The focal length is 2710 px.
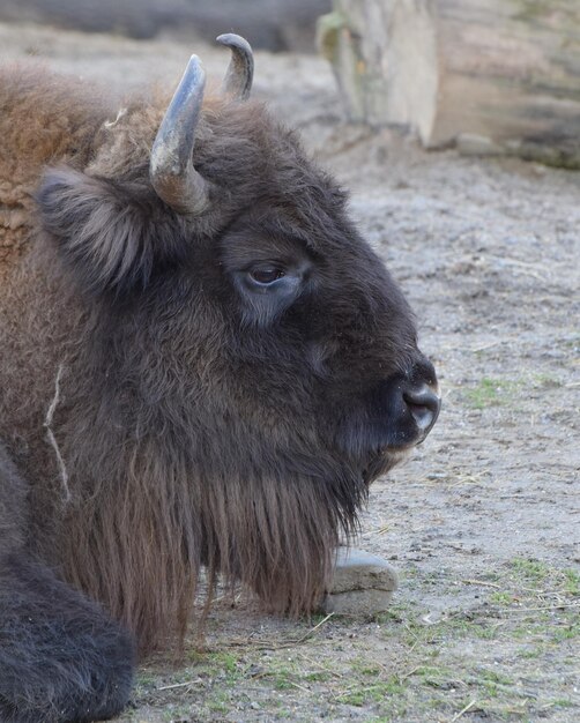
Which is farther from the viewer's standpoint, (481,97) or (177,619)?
(481,97)

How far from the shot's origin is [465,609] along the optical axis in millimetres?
8133

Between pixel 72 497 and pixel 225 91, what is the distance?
68.4 inches

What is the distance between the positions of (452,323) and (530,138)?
5.05m

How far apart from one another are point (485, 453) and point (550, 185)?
770 cm

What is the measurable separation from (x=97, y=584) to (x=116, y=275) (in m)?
0.89

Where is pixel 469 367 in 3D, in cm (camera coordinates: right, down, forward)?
(83, 3, 1256)

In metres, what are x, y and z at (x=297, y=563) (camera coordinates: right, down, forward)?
(0.02, 0.58, 7.86)

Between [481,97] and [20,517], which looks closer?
[20,517]

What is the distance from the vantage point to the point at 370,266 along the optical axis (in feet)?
25.3

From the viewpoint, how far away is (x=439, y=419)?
455 inches

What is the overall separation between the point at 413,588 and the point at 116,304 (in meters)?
1.62

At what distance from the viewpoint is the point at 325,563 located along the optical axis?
26.1ft

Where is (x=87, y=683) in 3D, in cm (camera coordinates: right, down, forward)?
(-50, 79, 667)

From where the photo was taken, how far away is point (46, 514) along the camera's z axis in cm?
739

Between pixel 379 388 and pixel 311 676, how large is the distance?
33.3 inches

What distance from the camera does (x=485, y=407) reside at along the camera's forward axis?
11719 mm

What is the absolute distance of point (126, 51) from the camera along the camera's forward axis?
30.7 metres

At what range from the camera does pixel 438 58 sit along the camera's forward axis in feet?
58.1

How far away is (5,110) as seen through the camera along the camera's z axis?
7848 millimetres
